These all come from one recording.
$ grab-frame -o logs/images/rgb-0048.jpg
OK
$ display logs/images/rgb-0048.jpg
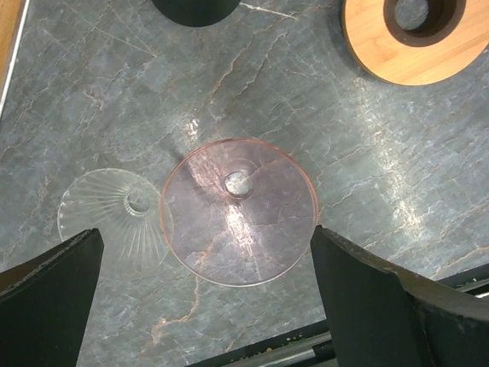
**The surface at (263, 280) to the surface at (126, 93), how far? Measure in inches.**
around 9.2in

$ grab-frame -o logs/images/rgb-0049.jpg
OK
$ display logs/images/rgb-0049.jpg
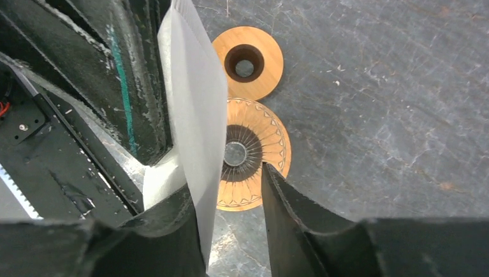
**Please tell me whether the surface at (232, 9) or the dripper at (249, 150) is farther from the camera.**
the surface at (232, 9)

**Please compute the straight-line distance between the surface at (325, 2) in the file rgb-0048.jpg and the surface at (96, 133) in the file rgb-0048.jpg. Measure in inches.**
around 9.4in

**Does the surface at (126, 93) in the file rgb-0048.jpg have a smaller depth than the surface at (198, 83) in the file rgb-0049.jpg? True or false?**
false

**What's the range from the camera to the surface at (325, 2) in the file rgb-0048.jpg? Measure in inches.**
around 12.7in

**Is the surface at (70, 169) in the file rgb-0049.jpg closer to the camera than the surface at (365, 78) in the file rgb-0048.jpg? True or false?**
false

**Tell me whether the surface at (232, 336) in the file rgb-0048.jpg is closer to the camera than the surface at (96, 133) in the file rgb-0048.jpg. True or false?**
false

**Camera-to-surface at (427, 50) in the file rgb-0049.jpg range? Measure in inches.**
around 17.5in

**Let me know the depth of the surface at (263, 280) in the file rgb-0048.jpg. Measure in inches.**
around 15.3in

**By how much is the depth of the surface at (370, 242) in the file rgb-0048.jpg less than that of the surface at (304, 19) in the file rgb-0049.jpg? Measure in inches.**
2.8in

